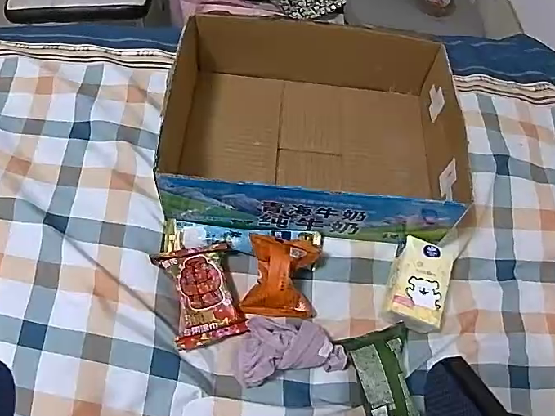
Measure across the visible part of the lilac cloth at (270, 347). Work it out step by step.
Physical size ≈ 9.2 cm
Opposite edges: (237, 354), (328, 336)
Size in the image = sqrt((328 - 237)^2 + (354 - 336)^2) = 93 px
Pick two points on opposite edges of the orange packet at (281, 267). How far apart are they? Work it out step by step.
Physical size ≈ 7.9 cm
Opposite edges: (276, 316), (285, 241)
Size in the image = sqrt((285 - 276)^2 + (316 - 241)^2) = 76 px
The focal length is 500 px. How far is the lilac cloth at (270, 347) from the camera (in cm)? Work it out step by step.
Depth = focal length * physical size / size in the image = 500 * 9.2 / 93 = 49.5 cm
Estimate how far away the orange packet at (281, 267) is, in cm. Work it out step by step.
Depth = focal length * physical size / size in the image = 500 * 7.9 / 76 = 52.0 cm
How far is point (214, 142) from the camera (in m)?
0.620
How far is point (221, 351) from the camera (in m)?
0.500
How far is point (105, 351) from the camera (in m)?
0.490
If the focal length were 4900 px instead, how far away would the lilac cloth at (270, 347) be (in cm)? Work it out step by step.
Depth = focal length * physical size / size in the image = 4900 * 9.2 / 93 = 484.7 cm
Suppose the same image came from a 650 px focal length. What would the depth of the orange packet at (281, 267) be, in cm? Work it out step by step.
Depth = focal length * physical size / size in the image = 650 * 7.9 / 76 = 67.6 cm
